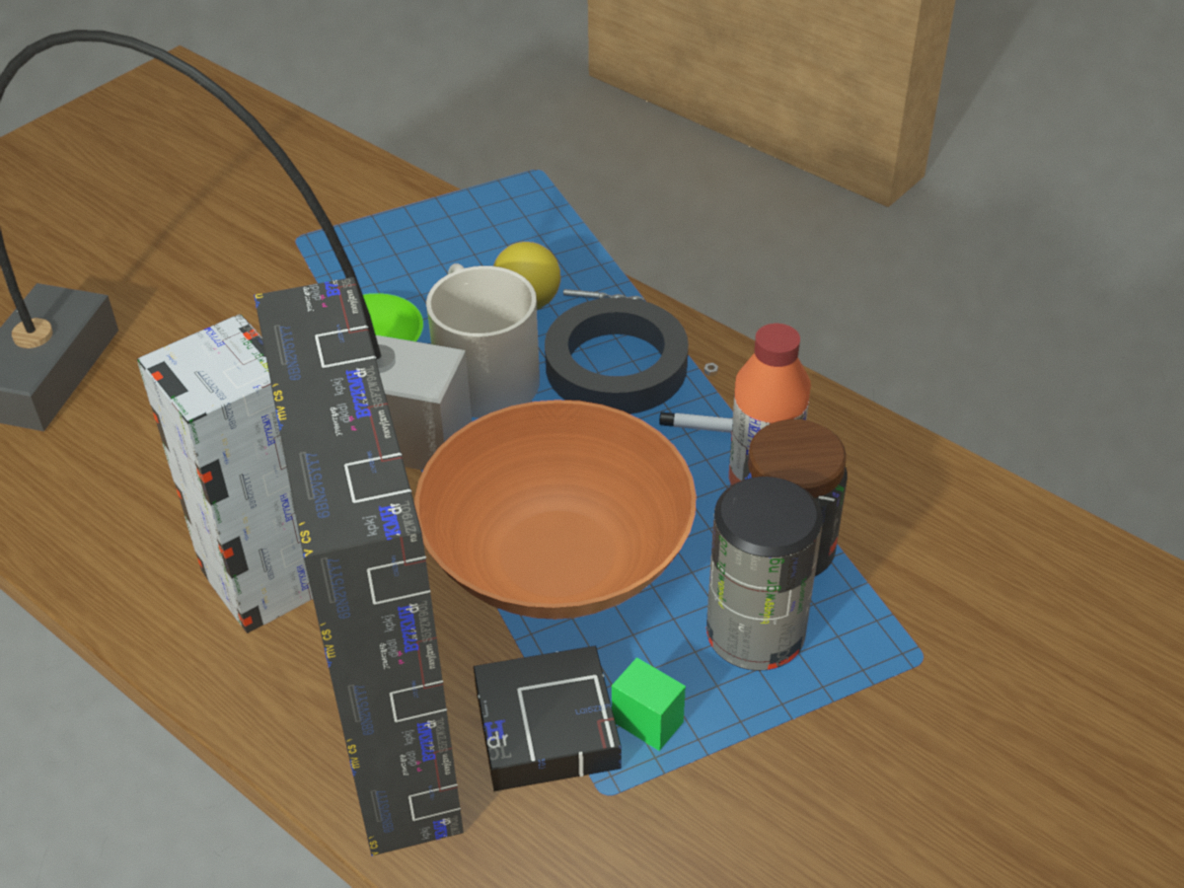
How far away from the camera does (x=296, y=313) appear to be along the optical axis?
32.13 inches

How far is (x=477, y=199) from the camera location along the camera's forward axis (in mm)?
1347

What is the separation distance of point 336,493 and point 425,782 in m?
0.213

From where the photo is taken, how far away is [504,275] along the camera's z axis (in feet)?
3.755

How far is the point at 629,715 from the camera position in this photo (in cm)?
93.2

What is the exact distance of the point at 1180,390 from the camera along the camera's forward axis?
2.227 meters

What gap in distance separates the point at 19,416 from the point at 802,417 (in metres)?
0.589

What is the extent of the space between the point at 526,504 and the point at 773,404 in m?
0.194

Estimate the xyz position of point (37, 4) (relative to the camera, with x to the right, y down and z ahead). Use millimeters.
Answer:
(-1140, -905, 3079)

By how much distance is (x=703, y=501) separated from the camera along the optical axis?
3.557 ft

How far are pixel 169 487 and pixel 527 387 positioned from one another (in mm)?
276

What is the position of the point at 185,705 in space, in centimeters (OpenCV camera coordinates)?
(-26.2, 16.9, 96.5)

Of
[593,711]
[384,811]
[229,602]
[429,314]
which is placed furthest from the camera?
[429,314]

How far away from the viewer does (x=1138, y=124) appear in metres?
2.723

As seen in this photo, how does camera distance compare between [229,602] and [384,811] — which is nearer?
[384,811]

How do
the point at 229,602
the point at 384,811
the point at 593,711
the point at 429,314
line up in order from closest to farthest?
the point at 384,811 → the point at 593,711 → the point at 229,602 → the point at 429,314

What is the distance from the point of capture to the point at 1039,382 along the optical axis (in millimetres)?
2243

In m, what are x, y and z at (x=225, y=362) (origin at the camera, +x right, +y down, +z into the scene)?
(-0.220, -0.049, 0.899)

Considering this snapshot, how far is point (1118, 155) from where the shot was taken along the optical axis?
8.714 feet

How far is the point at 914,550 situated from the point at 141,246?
0.714 m

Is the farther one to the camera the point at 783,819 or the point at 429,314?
the point at 429,314

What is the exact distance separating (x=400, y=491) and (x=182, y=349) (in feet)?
0.840
